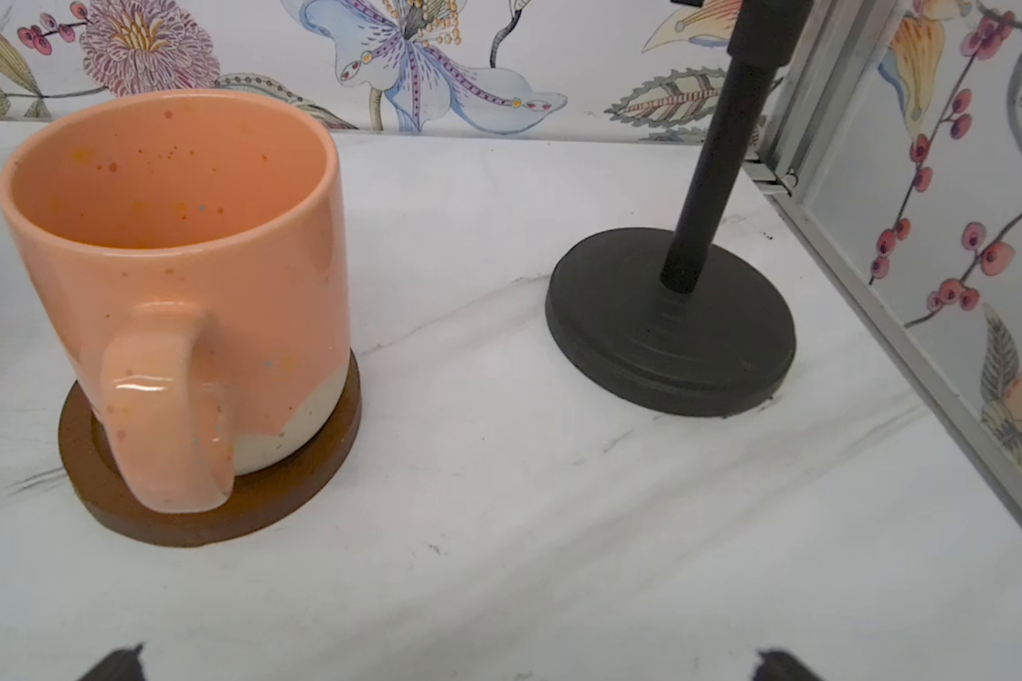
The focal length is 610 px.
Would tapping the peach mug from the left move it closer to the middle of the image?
yes
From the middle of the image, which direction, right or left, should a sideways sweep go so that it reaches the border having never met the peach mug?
right
